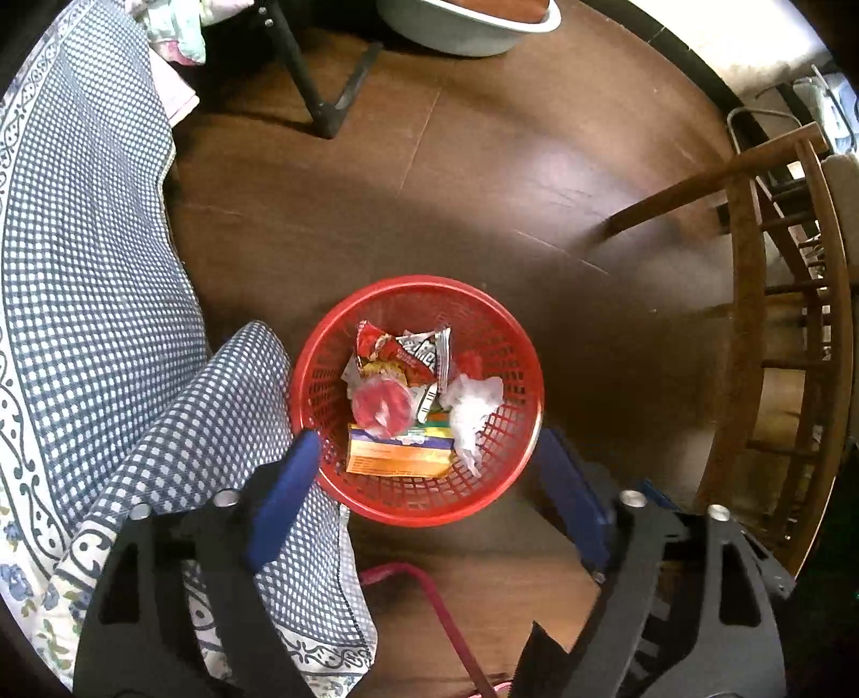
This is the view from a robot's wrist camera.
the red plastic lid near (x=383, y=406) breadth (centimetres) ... 5.5
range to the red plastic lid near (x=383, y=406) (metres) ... 0.278
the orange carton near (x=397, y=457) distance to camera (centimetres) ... 29.2
